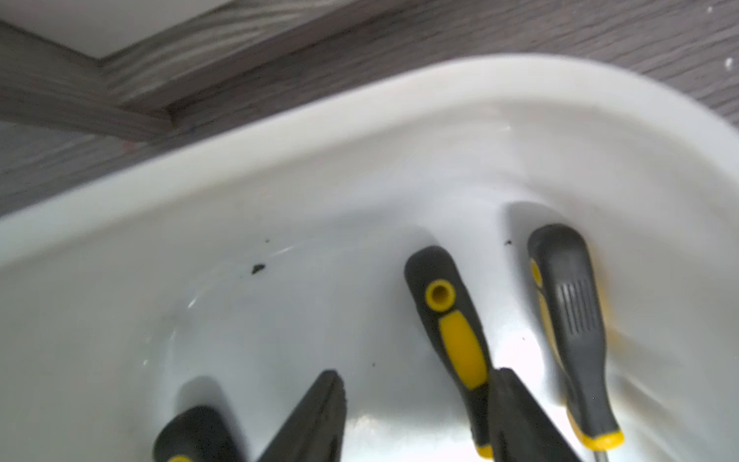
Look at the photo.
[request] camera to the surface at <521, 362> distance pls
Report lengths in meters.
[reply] 0.093 m
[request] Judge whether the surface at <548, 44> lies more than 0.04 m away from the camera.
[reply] yes
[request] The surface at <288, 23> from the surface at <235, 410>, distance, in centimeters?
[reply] 9.8 cm
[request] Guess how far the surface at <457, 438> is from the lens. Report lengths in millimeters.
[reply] 100 mm
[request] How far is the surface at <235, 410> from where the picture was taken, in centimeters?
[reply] 10.1 cm
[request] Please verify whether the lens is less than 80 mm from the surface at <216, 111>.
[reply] no
